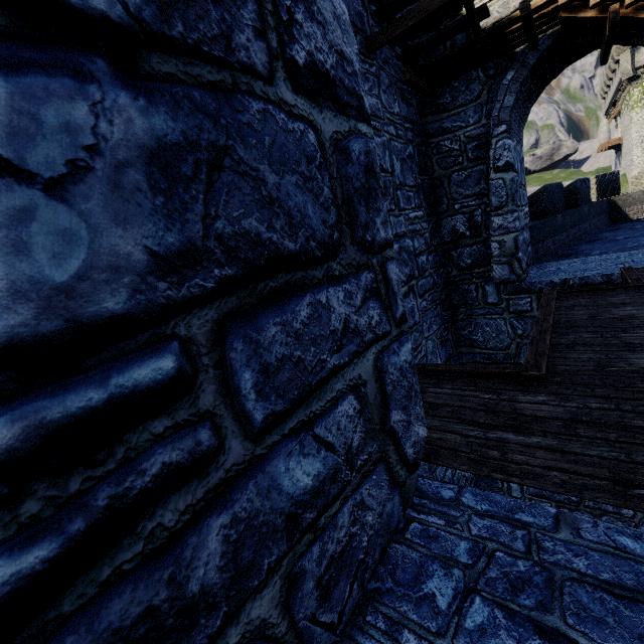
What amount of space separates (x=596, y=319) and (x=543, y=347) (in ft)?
3.92

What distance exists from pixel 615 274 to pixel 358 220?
6.59m

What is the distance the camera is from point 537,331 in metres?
3.74

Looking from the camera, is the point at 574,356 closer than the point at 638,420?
No

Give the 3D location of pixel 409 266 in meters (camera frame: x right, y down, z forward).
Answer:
(1.63, -1.05, 6.04)

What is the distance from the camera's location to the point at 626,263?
6188 millimetres

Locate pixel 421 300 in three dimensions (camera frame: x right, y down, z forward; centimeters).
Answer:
(198, -43, 642)

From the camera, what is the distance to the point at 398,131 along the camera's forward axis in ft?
19.7

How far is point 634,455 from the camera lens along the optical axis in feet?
6.07

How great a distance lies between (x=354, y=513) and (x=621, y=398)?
89.1 inches

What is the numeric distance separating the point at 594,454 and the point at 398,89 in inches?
263

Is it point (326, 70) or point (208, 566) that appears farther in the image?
point (326, 70)

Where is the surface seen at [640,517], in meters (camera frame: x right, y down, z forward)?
(6.62, 4.07, 6.70)

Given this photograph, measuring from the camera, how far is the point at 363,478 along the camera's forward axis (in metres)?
1.50

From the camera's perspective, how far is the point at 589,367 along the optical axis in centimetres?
286

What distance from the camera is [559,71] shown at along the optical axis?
672cm

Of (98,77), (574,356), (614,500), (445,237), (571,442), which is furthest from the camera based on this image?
(445,237)

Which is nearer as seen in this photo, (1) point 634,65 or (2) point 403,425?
(2) point 403,425

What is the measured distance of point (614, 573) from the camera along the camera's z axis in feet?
4.36

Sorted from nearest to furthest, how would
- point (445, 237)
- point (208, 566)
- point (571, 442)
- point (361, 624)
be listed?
1. point (208, 566)
2. point (361, 624)
3. point (571, 442)
4. point (445, 237)

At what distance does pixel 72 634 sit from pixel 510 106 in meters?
7.93

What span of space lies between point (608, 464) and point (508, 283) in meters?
5.67

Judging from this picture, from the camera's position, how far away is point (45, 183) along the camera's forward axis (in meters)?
0.64
